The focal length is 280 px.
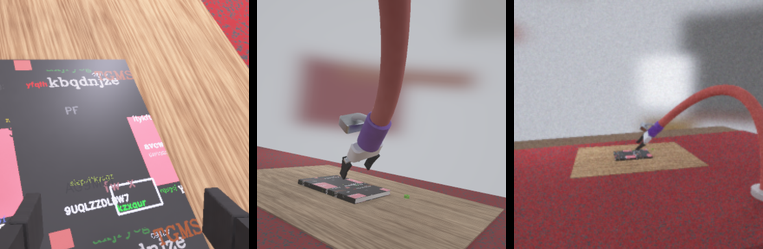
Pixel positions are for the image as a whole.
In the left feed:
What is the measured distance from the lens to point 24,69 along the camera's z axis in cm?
18.3

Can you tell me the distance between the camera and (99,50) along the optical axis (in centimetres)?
23.8

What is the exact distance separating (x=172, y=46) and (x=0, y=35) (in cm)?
15.7

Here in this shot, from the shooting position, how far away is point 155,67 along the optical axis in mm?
251

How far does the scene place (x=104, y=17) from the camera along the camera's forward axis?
266 mm

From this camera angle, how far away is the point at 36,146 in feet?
0.51

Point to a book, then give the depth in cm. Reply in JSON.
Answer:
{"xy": [79, 174], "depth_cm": 15.6}

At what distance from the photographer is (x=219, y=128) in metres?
0.24

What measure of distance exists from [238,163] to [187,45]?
0.13 meters

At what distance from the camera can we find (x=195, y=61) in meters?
0.28

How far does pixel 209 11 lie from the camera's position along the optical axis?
13.75 inches

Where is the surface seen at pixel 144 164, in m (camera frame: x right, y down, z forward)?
(0.012, 0.025, 0.176)

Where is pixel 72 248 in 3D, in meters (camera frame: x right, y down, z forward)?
(-0.025, 0.061, 0.133)
